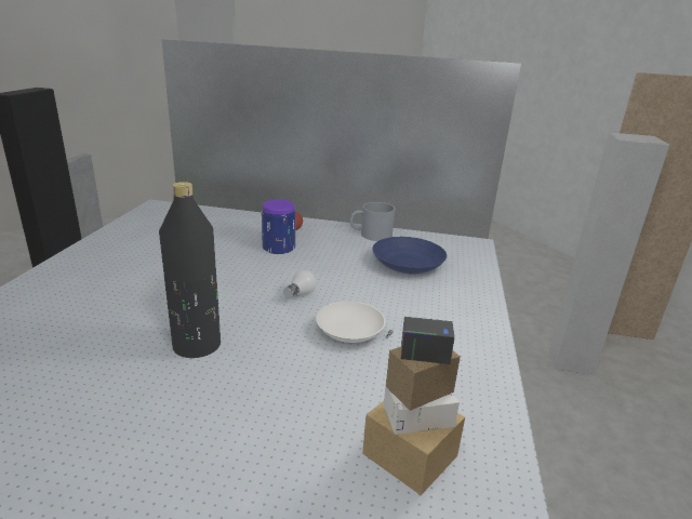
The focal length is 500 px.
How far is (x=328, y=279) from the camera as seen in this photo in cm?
121.0

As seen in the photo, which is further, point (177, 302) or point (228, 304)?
point (228, 304)

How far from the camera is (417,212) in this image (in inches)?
66.99

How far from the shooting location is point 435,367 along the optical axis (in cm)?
63.4

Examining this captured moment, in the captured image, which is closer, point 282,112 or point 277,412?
point 277,412

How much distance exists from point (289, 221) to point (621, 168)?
1500 millimetres

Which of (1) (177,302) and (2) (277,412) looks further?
(1) (177,302)

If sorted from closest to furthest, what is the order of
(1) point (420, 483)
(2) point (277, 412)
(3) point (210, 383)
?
(1) point (420, 483)
(2) point (277, 412)
(3) point (210, 383)

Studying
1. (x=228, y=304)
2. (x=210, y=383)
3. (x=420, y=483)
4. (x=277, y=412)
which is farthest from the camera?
(x=228, y=304)

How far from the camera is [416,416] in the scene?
0.658 m

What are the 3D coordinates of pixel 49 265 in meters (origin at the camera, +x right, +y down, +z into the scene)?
(-0.708, 0.014, 1.201)

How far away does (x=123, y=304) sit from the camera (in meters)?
1.062

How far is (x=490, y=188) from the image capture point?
1.623m

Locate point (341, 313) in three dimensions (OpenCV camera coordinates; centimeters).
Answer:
(-1.0, 11.2, 105.2)

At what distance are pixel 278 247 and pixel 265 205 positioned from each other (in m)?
0.111

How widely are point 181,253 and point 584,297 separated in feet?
6.649

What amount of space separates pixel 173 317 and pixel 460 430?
1.683ft

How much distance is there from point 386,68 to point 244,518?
1.300m

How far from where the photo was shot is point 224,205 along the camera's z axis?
1.826 m

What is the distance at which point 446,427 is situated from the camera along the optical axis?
679mm

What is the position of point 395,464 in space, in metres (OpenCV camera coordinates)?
(0.067, 0.279, 0.687)

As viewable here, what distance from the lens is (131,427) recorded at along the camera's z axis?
753mm

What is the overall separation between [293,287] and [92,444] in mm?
490
